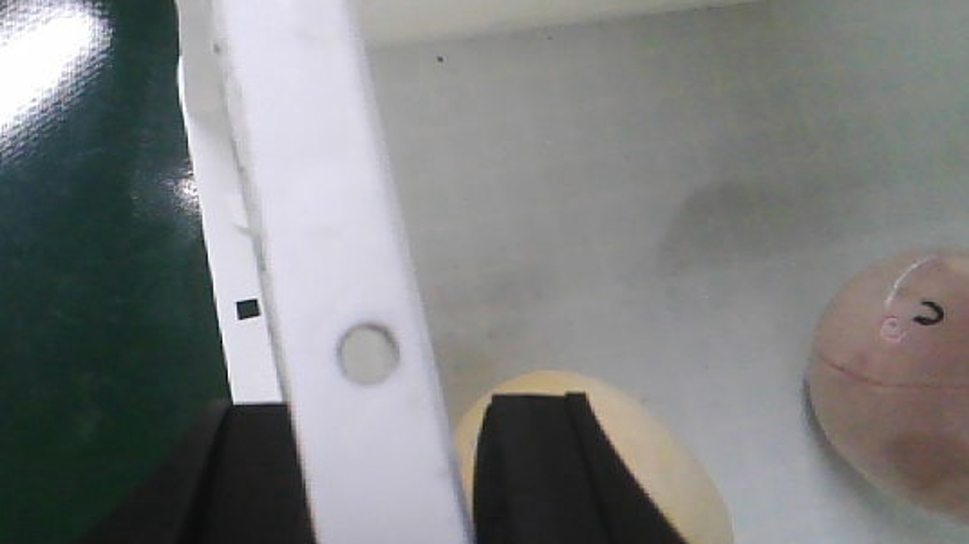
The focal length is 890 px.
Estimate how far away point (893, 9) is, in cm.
38.7
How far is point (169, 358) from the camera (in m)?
0.31
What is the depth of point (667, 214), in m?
0.35
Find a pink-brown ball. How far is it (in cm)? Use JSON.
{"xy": [917, 396], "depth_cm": 27.9}
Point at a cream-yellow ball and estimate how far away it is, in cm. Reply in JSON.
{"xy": [664, 468], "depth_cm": 25.5}
